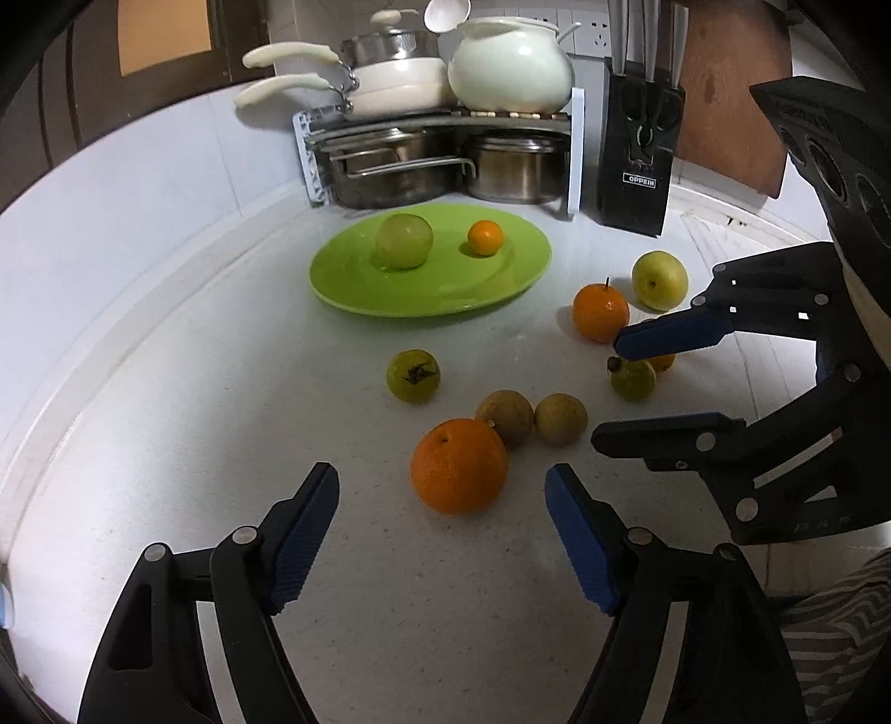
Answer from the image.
To shrink the gap between the small orange at x=459, y=463 and the black knife block at x=635, y=152, which way in the picture should the small orange at x=459, y=463 be slid, right or left?
right
Would the green fruit at x=412, y=373 need a longer hook than the black knife block at x=635, y=152 to pull it in to the camera?
no
Suppose a coordinate system puts the black knife block at x=635, y=152 at a lower x than the green fruit at x=412, y=373. Toward which image side, right or left, does x increase?
left
Comparing closeness to the camera, which of these claims is accurate: the green fruit at x=412, y=373 is nearer or the black knife block at x=635, y=152 is nearer?
the green fruit is nearer
In a NumPy image array indexed as img[row, col] with row 0 at the top, is the row index of the green fruit at x=412, y=373 larger than that of the black knife block at x=635, y=152?
yes
